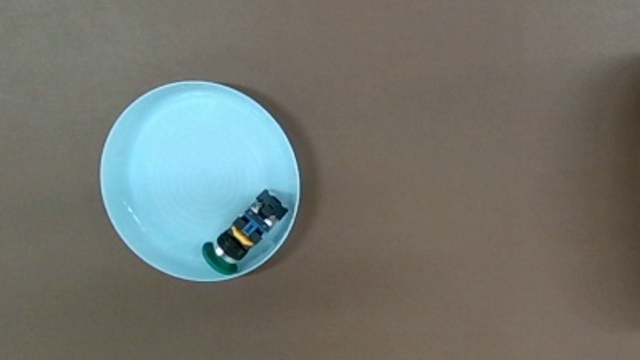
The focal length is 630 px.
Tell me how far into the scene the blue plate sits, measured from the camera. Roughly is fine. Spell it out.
Twenty-three inches.
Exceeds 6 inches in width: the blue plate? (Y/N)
Y.
